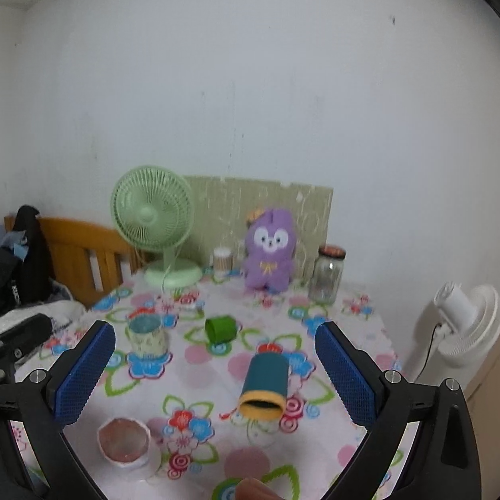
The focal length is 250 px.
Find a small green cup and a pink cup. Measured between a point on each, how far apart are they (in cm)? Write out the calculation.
Small green cup: pixel (221, 329), depth ≈ 44.1 cm
Pink cup: pixel (125, 444), depth ≈ 19.4 cm
Difference across the image ≈ 12.7 cm
Depth difference = 44.1 − 19.4 = 24.7 cm
Total distance = √(difference across the image² + depth difference²) = √(12.7² + 24.7²) = 27.8 cm
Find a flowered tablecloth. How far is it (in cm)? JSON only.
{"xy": [201, 384], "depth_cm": 36.0}
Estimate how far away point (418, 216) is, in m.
0.553
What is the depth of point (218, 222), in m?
0.741
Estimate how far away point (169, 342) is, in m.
0.456
